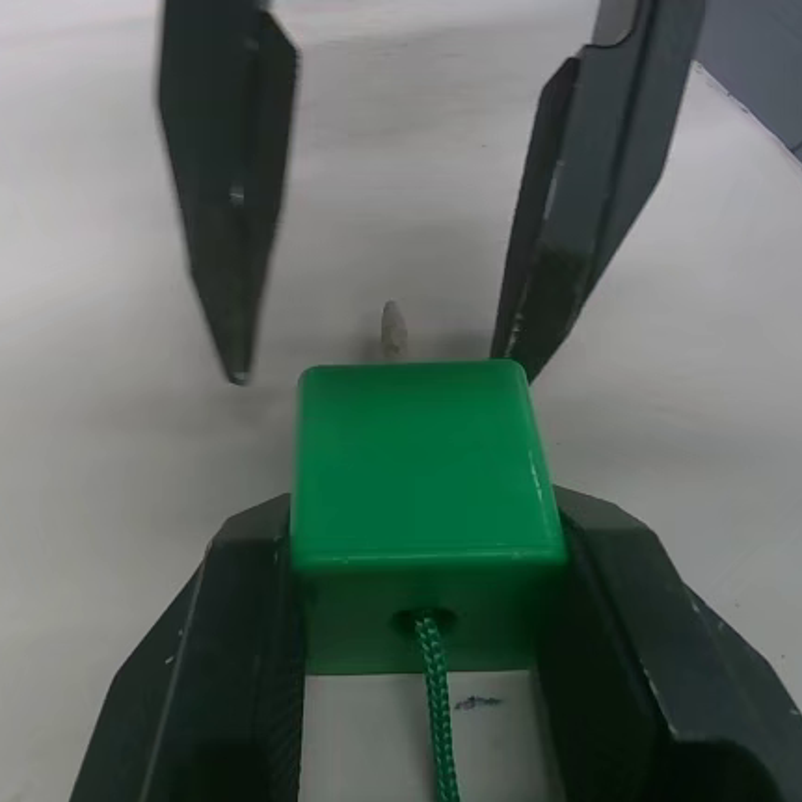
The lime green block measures 1.1 inches across.
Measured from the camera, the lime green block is 3.0 inches away.
